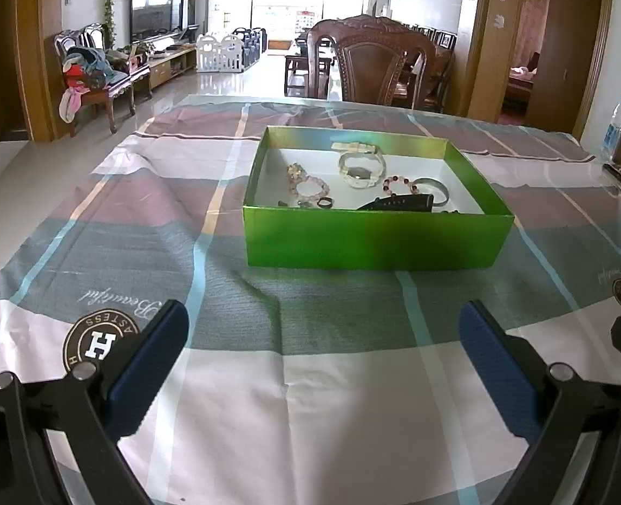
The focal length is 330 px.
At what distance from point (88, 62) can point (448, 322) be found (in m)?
3.243

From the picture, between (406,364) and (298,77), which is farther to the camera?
(298,77)

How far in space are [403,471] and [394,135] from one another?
16.30 inches

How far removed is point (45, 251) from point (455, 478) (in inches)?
18.44

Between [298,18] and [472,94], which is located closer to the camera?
[472,94]

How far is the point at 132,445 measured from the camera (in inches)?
7.25

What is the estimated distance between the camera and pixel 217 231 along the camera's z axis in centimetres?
37.1

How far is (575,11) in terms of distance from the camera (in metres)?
1.700

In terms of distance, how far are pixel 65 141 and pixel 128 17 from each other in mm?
1896

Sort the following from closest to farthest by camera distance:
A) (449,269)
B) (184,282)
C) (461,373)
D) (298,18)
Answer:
(461,373)
(184,282)
(449,269)
(298,18)

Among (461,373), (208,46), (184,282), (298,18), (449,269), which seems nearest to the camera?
(461,373)

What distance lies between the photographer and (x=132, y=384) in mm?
73

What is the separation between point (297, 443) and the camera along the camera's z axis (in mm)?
205

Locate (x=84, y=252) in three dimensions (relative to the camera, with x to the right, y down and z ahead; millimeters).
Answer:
(-259, 9, 320)

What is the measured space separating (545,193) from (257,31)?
5391 millimetres

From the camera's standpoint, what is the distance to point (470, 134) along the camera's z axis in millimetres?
689

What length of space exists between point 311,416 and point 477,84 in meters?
2.438

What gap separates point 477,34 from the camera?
173.2cm

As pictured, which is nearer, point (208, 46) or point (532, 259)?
point (532, 259)

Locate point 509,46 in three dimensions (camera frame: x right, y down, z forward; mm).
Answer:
(1407, -1395, 1687)

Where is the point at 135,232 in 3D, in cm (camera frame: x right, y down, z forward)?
(-20.8, -1.8, 35.5)

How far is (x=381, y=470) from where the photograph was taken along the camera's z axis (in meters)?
0.191

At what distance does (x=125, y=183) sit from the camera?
43.1 centimetres
